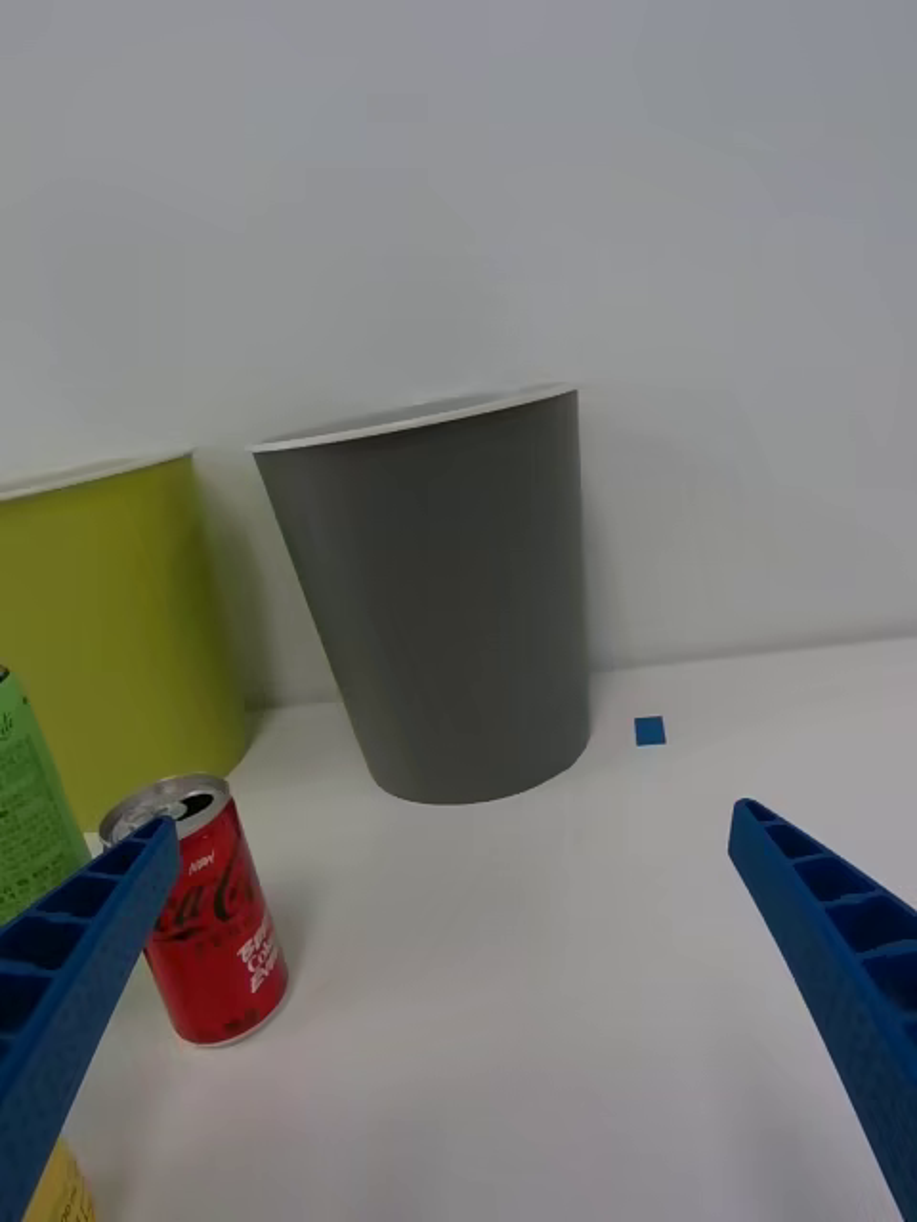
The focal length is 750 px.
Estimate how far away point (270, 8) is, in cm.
47.7
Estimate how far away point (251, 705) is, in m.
0.655
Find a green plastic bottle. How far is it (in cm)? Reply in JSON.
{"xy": [39, 837], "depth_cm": 32.5}
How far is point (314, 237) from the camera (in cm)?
52.2
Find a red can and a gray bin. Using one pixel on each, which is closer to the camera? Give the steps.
Red can: at (214, 957), depth ≈ 29.2 cm
Gray bin: at (444, 587), depth ≈ 40.5 cm
Comparison: 29.2 < 40.5
Closer to the camera: red can
